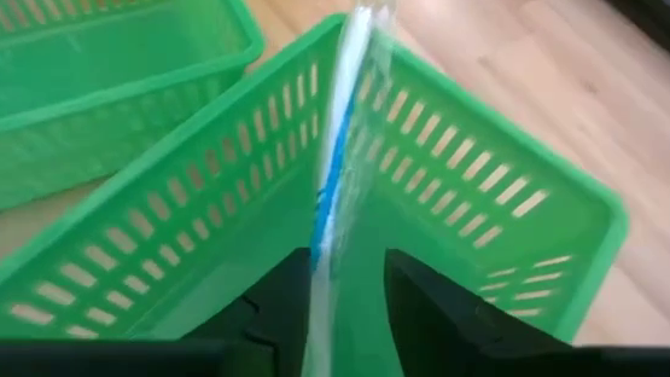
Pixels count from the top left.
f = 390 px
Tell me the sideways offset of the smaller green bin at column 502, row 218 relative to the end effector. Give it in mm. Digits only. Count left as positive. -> -56
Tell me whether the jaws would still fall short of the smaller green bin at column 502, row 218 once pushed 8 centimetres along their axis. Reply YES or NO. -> NO
